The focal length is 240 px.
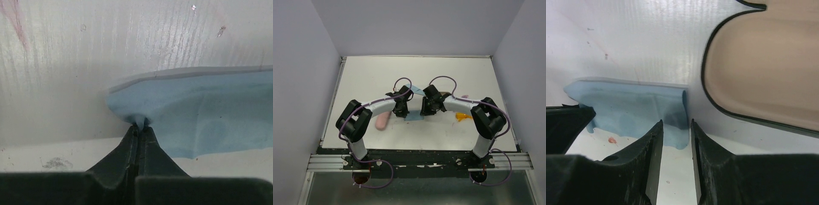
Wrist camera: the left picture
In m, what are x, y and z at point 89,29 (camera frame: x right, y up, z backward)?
(-0.022, 0.035, -0.115)

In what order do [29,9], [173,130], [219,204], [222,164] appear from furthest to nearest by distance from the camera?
1. [222,164]
2. [173,130]
3. [29,9]
4. [219,204]

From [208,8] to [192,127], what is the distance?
2.93 inches

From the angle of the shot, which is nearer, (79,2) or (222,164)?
(79,2)

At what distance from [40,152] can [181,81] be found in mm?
96

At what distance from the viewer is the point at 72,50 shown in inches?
4.70

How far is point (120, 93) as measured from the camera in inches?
5.27

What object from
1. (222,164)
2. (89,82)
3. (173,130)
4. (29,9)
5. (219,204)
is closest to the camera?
(219,204)

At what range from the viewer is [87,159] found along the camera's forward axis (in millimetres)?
159

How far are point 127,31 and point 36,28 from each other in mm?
42

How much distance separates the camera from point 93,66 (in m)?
0.12

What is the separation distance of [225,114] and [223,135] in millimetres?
19

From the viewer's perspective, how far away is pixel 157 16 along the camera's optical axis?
4.53 inches

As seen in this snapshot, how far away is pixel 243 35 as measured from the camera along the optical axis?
12.5cm

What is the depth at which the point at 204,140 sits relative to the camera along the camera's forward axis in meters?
0.16

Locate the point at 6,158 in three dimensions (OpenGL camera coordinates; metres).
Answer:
(-0.079, -0.034, -0.150)

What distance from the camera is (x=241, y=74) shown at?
0.14m

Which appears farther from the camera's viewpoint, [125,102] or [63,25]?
[125,102]

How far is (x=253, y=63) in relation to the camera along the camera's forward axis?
136mm

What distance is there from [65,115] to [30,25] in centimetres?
5.2

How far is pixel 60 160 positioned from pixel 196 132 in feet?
0.30

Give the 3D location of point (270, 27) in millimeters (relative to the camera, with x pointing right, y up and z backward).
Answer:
(73, 41, -125)

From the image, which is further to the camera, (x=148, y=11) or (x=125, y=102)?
(x=125, y=102)
